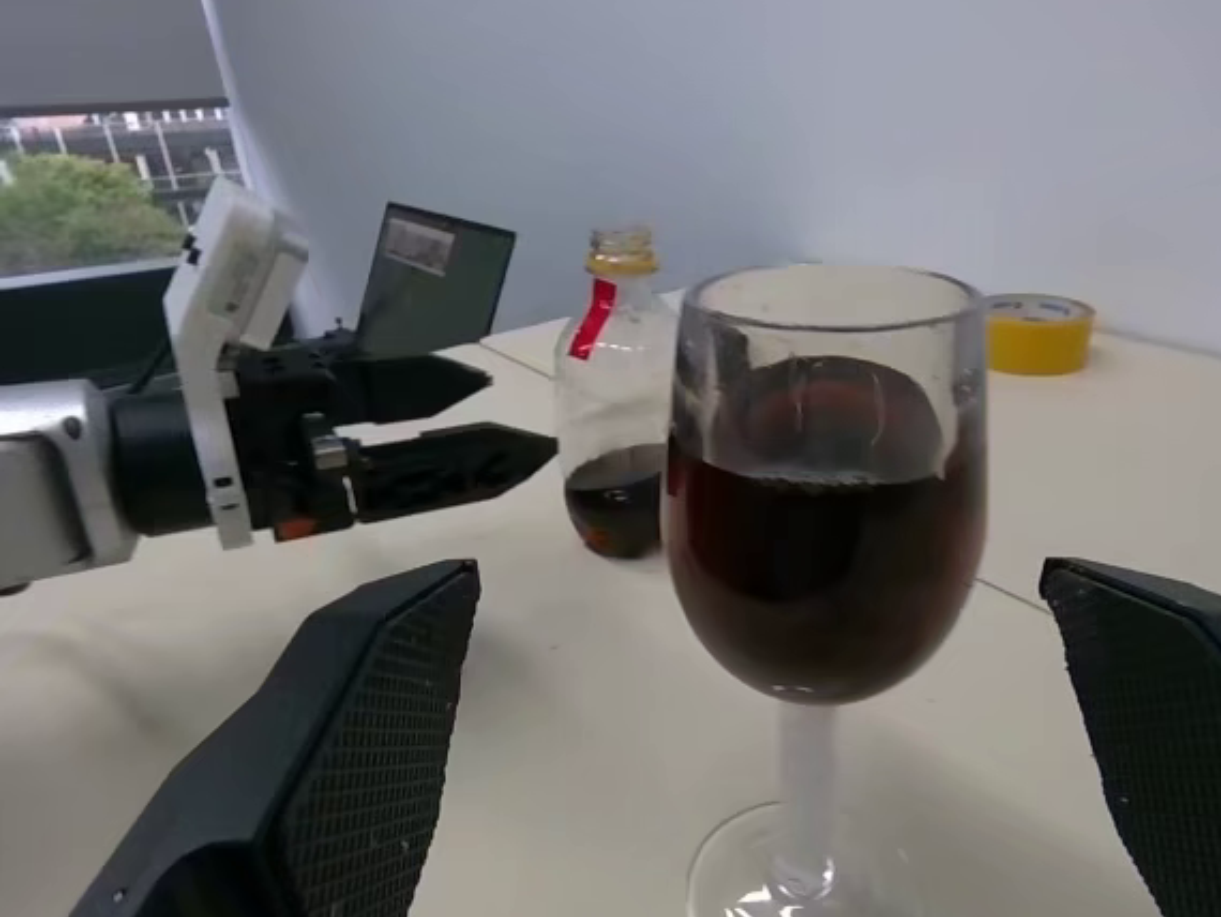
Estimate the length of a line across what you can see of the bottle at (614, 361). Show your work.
Physical size ≈ 14.8 cm
Edge pixels: (599, 552), (625, 229)
Size in pixels = √((625 − 599)² + (552 − 229)²) = 324 px
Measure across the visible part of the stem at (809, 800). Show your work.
Physical size ≈ 1.5 cm
Edge pixels: (783, 799), (834, 801)
Size in pixels = √((834 − 783)² + (801 − 799)²) = 51 px
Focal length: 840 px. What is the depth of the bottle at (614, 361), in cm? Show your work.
Distance = focal length × physical size ÷ size in pixels = 840 × 14.8 ÷ 324 = 38.4 cm
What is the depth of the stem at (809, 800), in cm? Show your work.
Distance = focal length × physical size ÷ size in pixels = 840 × 1.5 ÷ 51 = 24.7 cm
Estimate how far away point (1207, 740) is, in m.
0.072
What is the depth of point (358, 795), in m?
0.067
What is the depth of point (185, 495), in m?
0.279
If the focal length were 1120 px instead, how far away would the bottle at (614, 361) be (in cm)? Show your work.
Distance = focal length × physical size ÷ size in pixels = 1120 × 14.8 ÷ 324 = 51.2 cm
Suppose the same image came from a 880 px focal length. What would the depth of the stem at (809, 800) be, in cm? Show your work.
Distance = focal length × physical size ÷ size in pixels = 880 × 1.5 ÷ 51 = 25.9 cm
